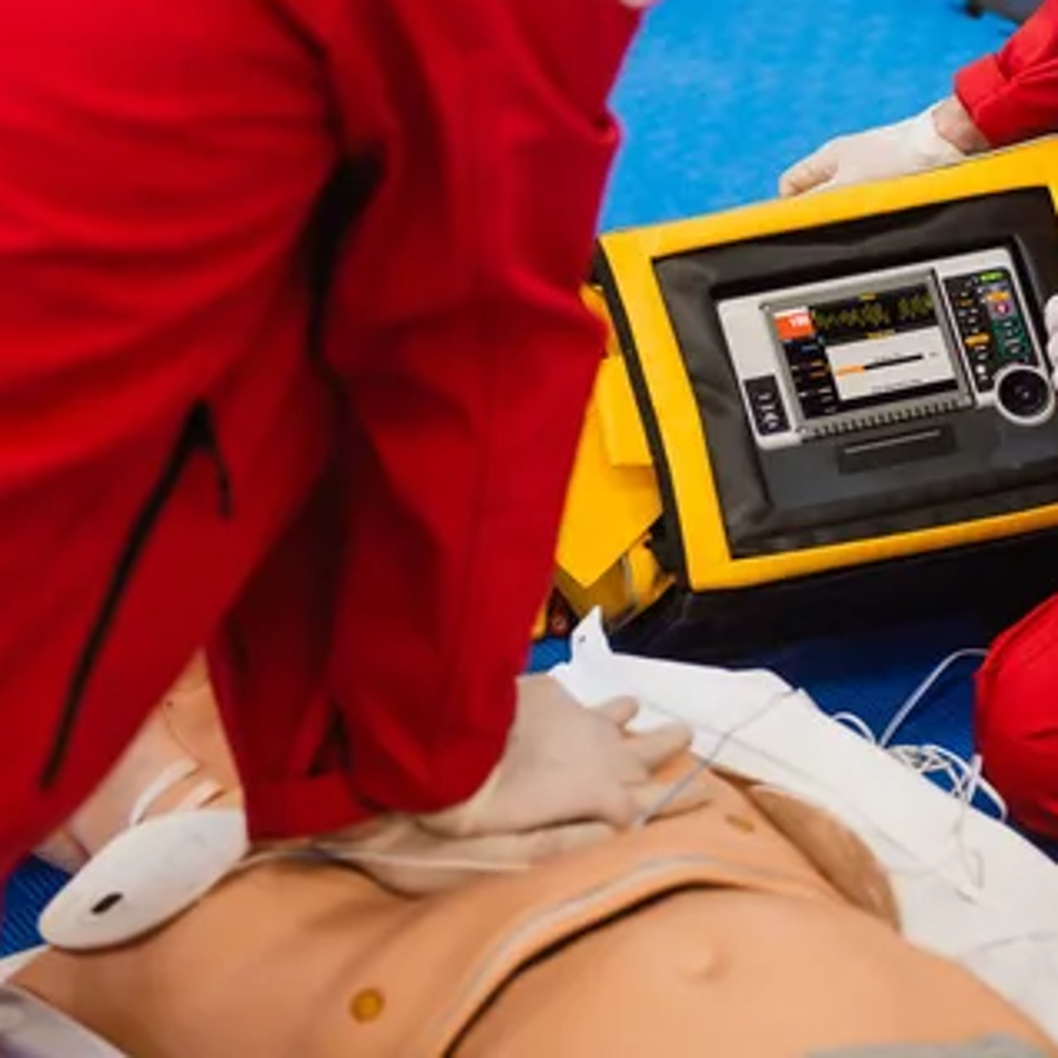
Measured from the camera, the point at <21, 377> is 1409 mm away.
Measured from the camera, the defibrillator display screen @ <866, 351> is 2213 mm away.
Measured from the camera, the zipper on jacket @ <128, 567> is 1508 mm away.
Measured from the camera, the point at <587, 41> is 1467 mm away.
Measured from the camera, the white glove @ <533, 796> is 1702 mm away.
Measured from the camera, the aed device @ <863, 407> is 2202 mm away.
